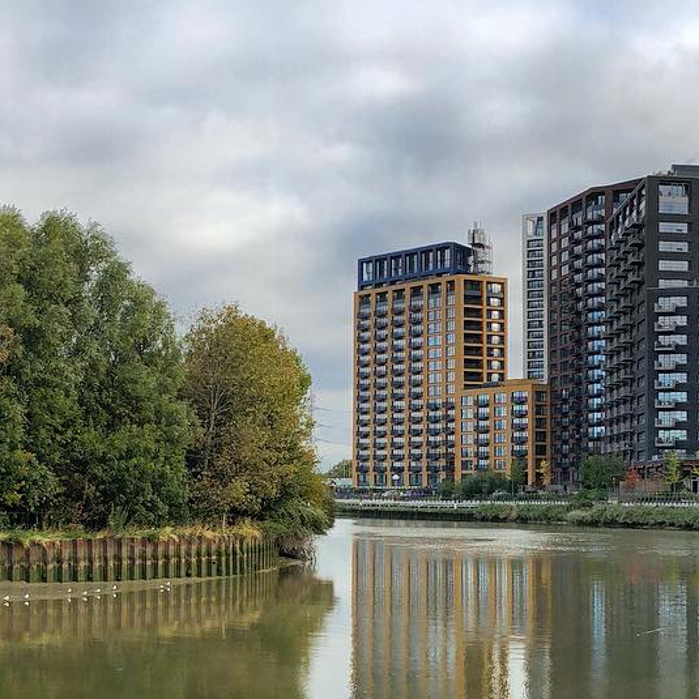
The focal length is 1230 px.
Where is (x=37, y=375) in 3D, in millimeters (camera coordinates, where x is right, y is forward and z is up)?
(-12871, 51821, -1099)

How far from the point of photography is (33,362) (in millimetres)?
51967

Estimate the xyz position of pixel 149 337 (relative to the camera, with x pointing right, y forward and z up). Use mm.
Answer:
(-9222, 57774, 526)

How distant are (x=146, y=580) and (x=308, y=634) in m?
15.9

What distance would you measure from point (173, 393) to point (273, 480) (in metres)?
9.60

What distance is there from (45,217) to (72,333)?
5.55 m

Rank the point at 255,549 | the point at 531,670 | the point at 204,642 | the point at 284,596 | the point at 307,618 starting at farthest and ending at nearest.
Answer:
the point at 255,549
the point at 284,596
the point at 307,618
the point at 204,642
the point at 531,670

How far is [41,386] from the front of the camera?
52.4 metres

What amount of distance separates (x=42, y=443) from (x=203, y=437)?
1181 cm

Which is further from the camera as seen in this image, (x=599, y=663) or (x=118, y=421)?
(x=118, y=421)

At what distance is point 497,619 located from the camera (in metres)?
42.1

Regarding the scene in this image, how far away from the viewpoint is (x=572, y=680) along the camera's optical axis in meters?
28.4

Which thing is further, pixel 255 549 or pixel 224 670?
pixel 255 549

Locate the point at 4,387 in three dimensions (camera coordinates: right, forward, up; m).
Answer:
(-14.04, 51.22, -1.57)

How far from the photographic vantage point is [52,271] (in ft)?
177

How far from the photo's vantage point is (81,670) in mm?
29804

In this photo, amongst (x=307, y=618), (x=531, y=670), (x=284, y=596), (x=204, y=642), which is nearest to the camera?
(x=531, y=670)

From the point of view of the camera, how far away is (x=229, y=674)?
29.3 m

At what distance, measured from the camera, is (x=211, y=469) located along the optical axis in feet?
202

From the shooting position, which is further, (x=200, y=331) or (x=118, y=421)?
(x=200, y=331)

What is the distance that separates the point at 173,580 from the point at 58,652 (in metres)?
20.5

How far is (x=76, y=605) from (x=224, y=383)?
66.1ft

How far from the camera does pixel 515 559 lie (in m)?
78.7
